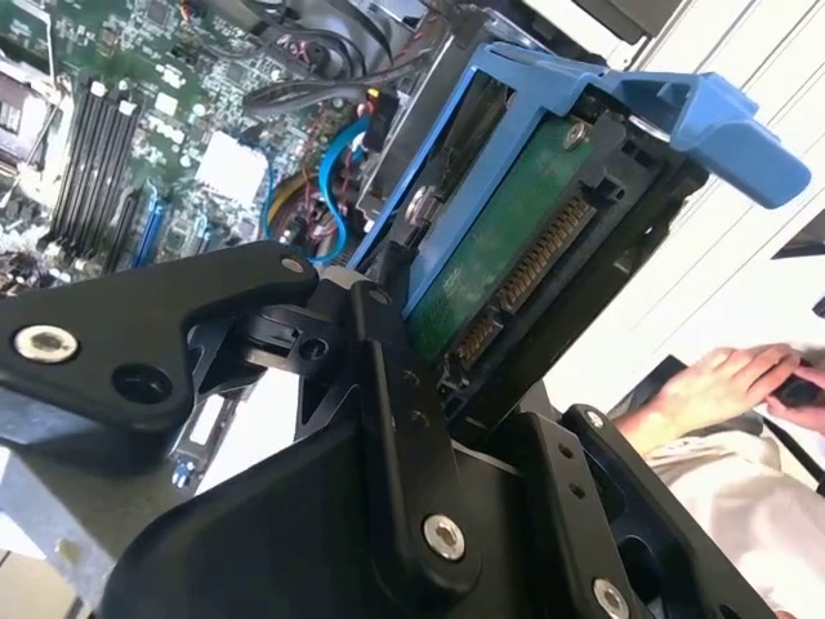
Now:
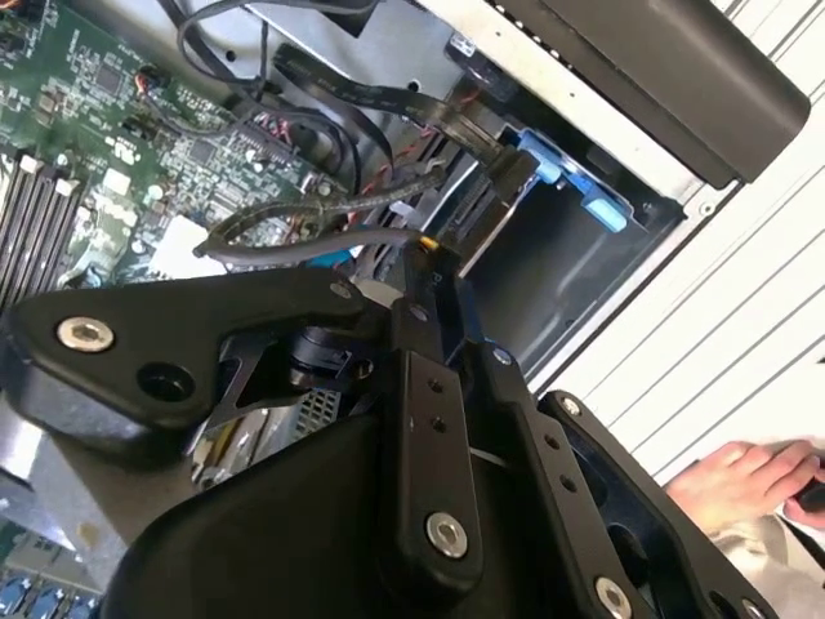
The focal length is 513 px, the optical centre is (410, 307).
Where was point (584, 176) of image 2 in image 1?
[537, 47]
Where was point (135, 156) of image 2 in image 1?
[181, 80]
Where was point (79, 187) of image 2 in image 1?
[136, 109]
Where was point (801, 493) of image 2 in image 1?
[780, 389]
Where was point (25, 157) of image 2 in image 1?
[94, 83]
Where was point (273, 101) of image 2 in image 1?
[293, 25]
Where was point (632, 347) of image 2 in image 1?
hidden
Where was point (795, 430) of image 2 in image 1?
[774, 331]
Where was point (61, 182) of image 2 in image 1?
[123, 103]
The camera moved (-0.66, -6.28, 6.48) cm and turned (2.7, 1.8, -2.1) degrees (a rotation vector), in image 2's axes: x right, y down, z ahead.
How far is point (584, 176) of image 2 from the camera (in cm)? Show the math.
Match in image 1: (537, 47)
Lens distortion: small
Corrected for the turn = (537, 47) rotated by (-2.7, -1.8, 2.1) degrees = (526, 83)
Disparity in y = 83 − 176 = -93 px
Pixels from centre = 83 − 307 = -224 px
Depth = (focal length × move down − pixels from centre × move ahead) ÷ disparity = (513 × (-6.28) − (-224) × 6.48) ÷ (-93) = (-3221.64 − (-1451.52)) ÷ (-93) = -1770.12 ÷ (-93) = 19.0 cm
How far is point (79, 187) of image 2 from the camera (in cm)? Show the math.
Match in image 1: (136, 109)
Lens distortion: small
Corrected for the turn = (136, 109) rotated by (-2.7, -1.8, 2.1) degrees = (127, 123)
Disparity in y = 123 − 187 = -64 px
Pixels from centre = 123 − 307 = -184 px
Depth = (focal length × move down − pixels from centre × move ahead) ÷ disparity = (513 × (-6.28) − (-184) × 6.48) ÷ (-64) = (-3221.64 − (-1192.32)) ÷ (-64) = -2029.32 ÷ (-64) = 31.7 cm
